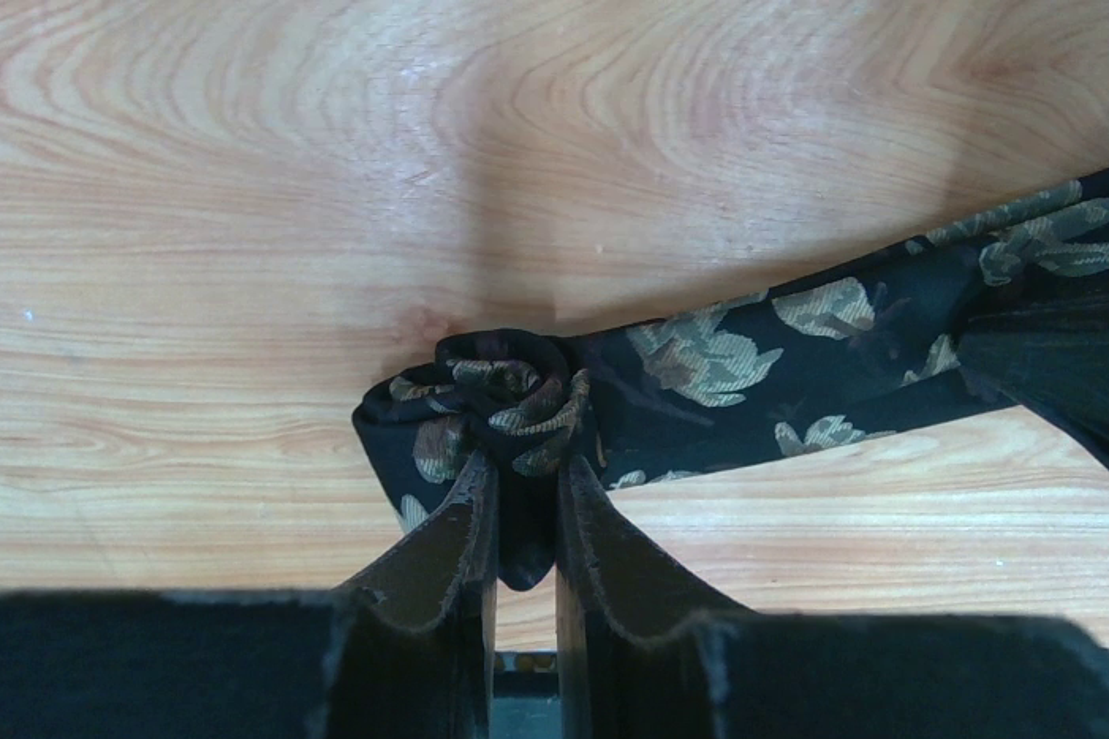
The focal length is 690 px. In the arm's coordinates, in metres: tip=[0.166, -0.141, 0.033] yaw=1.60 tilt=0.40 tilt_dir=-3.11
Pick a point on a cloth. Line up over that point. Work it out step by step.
Cloth: pixel (807, 367)
Spot straight below the gripper: (531, 465)
Offset right in the image ≈ 0.062 m
Offset up in the image ≈ 0.018 m
Image right, in the arm's axes = (cos(yaw), sin(yaw)) = (cos(1.60), sin(1.60)) = (-0.029, 1.000)
Image up, in the arm's axes = (-sin(yaw), cos(yaw)) = (-1.000, -0.029)
Move = offset right × image right + offset up × image up = 0.062 × (-0.029, 1.000) + 0.018 × (-1.000, -0.029) = (-0.020, 0.061) m
New position = tip + move = (0.166, -0.141) + (-0.020, 0.061) = (0.146, -0.080) m
Length of the move = √((-0.020)² + 0.061²) = 0.064 m
Lined up to begin with (within 0.02 m)? 0.064 ≥ 0.02, so no
